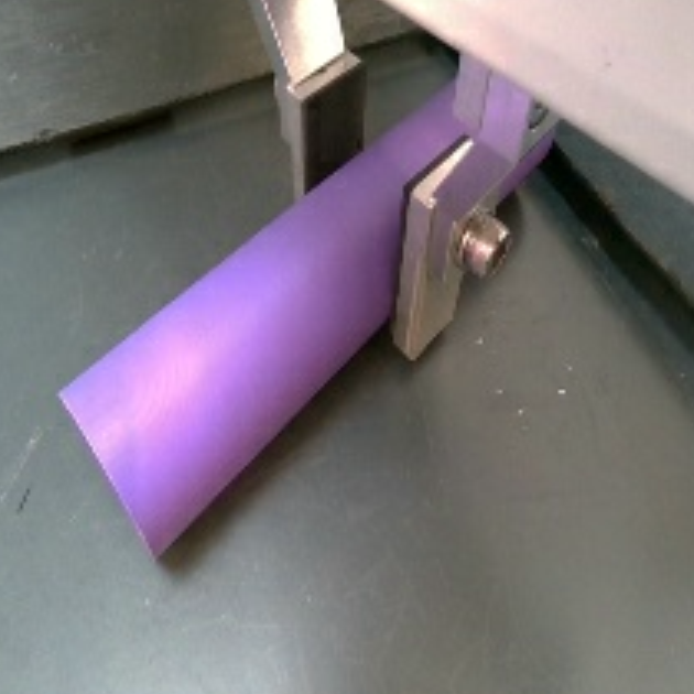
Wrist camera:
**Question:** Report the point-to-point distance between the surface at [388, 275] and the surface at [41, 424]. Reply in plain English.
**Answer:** Measured point to point, the surface at [388, 275] and the surface at [41, 424] are 9.5 cm apart.

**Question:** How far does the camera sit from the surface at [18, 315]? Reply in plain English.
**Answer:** As far as I can tell, the surface at [18, 315] is 14.8 cm from the camera.

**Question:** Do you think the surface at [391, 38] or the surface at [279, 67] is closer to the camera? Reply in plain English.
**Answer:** Comparing the surface at [391, 38] with the surface at [279, 67], the nearer to the camera is the surface at [279, 67].

